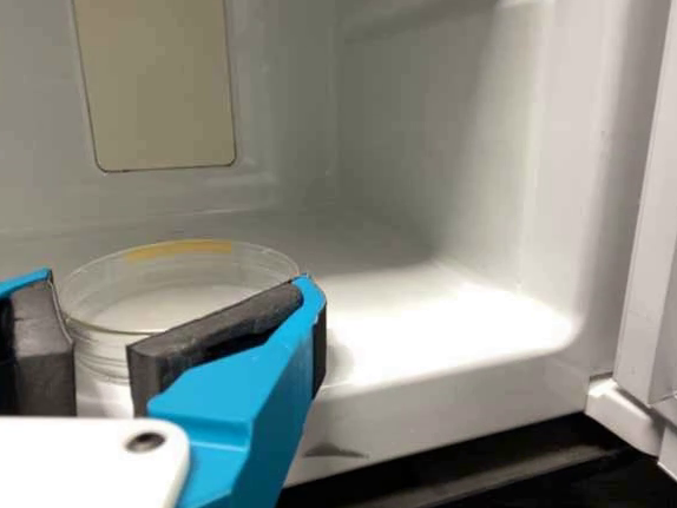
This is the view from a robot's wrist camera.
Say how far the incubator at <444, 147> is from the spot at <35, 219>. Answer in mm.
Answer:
309 mm.
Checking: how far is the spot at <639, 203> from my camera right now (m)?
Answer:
0.186 m.
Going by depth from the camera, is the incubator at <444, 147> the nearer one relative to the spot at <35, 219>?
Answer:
Yep.
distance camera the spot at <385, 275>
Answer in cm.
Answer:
29.0 cm.
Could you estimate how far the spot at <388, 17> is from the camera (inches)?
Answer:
13.4 in.
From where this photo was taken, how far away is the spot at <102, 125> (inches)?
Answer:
15.5 in.
